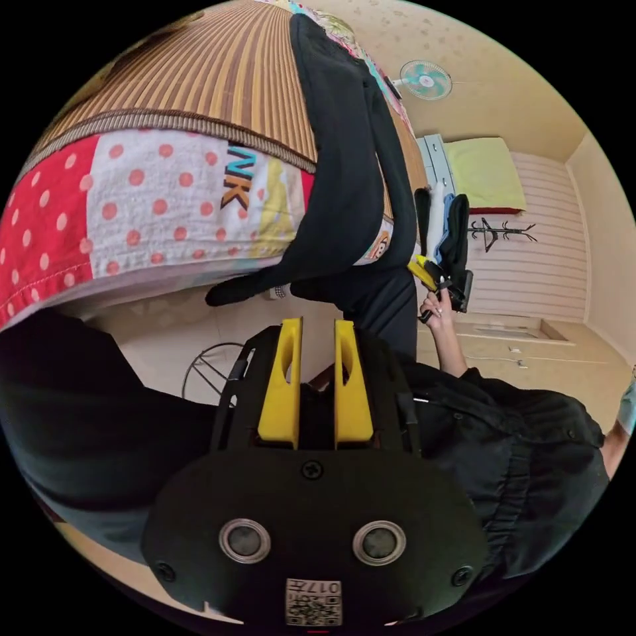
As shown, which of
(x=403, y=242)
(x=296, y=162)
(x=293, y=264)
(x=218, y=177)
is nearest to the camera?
(x=218, y=177)

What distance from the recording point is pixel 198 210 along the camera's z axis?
0.409ft

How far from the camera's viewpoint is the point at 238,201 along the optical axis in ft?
0.498

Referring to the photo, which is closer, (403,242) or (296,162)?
(296,162)

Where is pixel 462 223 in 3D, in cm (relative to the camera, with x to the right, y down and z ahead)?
(73.5, -53.3, 73.3)

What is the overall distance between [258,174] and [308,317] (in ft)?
4.118

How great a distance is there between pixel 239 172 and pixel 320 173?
0.115 meters

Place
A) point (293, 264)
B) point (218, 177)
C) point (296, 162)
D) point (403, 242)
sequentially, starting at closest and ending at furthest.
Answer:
point (218, 177) → point (296, 162) → point (293, 264) → point (403, 242)

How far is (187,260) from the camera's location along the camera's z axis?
15.4 cm

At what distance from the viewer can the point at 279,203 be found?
0.623ft

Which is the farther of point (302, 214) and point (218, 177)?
point (302, 214)

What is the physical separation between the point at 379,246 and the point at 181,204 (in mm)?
447

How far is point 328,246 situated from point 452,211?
0.939 m

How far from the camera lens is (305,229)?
0.796 feet

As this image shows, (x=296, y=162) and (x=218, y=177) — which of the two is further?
(x=296, y=162)

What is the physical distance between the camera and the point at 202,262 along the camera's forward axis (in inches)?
6.79

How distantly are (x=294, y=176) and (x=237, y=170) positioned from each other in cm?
7.7

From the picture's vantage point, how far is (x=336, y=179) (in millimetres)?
218

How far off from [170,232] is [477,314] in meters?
3.336

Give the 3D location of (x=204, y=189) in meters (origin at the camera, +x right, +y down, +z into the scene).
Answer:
(-0.103, -0.118, 0.117)

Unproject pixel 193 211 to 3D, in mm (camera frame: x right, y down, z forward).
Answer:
(-112, -99, 122)

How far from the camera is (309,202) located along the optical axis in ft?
0.720

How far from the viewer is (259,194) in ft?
0.540
